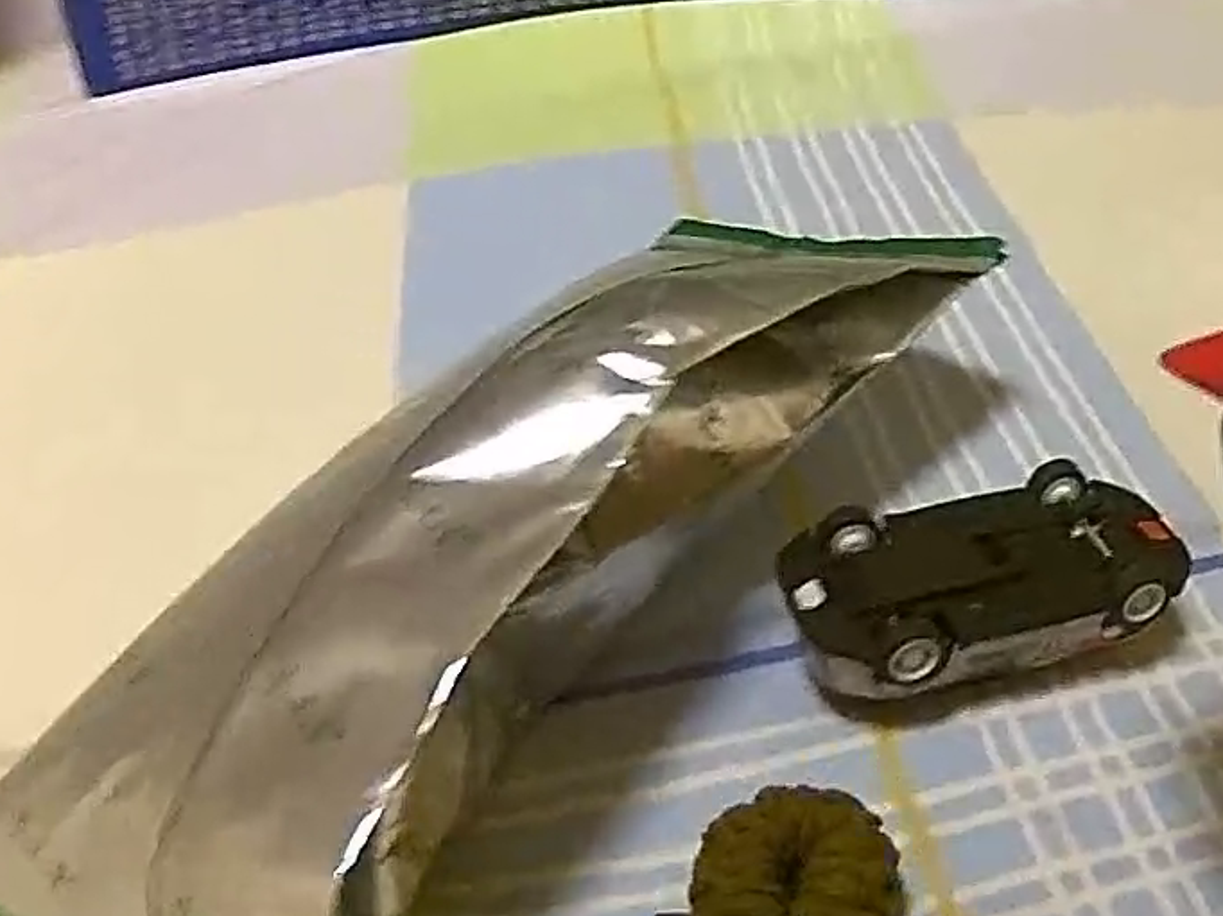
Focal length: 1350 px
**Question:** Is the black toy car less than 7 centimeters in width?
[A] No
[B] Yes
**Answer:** B

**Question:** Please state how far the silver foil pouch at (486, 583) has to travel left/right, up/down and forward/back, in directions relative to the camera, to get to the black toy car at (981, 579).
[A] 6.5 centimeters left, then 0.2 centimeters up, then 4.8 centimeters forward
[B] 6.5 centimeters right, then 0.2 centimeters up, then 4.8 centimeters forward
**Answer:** B

